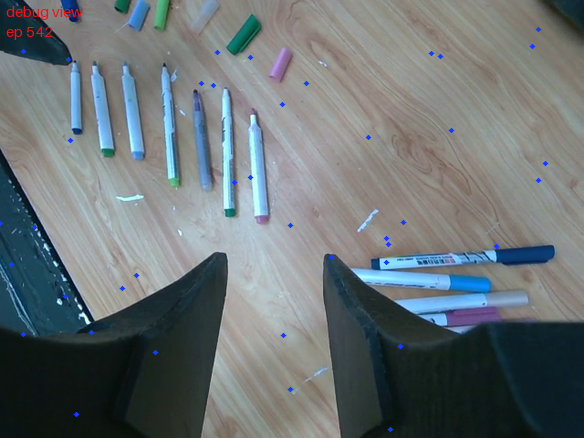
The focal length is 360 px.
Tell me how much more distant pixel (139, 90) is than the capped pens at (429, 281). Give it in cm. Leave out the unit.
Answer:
9.1
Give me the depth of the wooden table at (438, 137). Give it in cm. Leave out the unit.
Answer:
31.1
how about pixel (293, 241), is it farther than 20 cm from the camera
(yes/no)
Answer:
yes
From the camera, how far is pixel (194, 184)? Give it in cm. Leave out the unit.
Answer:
36.2
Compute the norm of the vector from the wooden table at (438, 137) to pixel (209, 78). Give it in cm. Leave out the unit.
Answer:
23.3
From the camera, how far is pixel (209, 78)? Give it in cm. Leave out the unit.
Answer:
36.7
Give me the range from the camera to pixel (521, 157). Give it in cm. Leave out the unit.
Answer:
29.4
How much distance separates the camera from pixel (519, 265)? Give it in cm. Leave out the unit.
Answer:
29.0
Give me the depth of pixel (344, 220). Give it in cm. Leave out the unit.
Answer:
32.5
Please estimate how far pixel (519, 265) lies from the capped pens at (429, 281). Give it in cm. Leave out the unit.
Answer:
7.5
